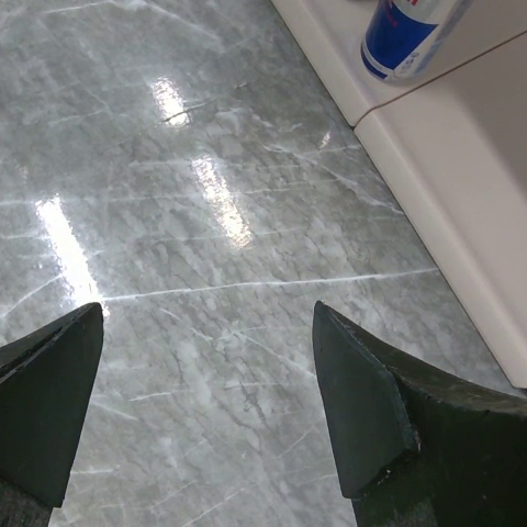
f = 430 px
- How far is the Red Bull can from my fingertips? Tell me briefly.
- The distance separating the Red Bull can from the fingertips is 245 mm.
